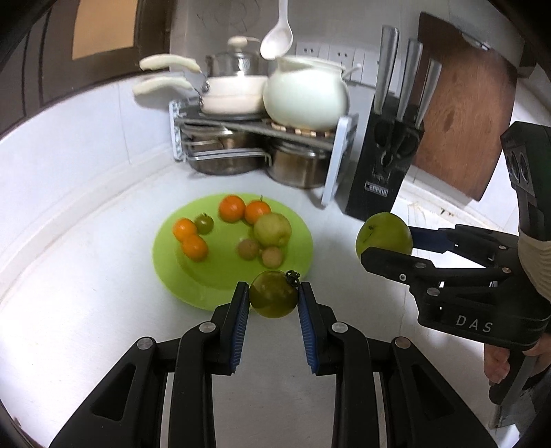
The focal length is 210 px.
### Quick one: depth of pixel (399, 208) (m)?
About 0.423 m

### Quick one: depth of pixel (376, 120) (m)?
About 0.244 m

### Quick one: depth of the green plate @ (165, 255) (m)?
About 0.252 m

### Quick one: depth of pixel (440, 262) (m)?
About 0.302 m

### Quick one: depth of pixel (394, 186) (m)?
About 0.309 m

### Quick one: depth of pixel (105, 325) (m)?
About 0.178 m

